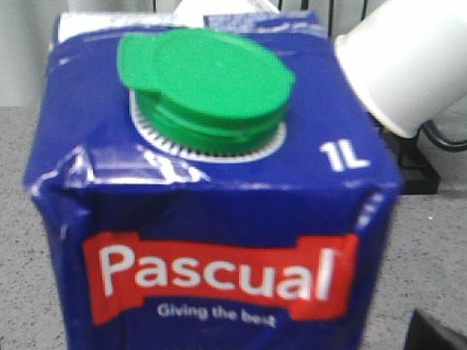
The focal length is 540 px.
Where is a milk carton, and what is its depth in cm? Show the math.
Position in the image: (214, 180)
Edge pixels: (55, 269), (377, 269)
Apparent span = 377 - 55 = 322 px
Actual span ~ 6.4 cm
Distance from the camera = focal length * actual span / apparent span = 540 * 6.4 / 322 = 10.7 cm
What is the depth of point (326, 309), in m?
0.114
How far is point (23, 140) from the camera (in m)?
0.512
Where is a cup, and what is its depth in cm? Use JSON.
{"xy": [418, 54], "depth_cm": 34.7}
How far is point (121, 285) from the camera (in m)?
0.110
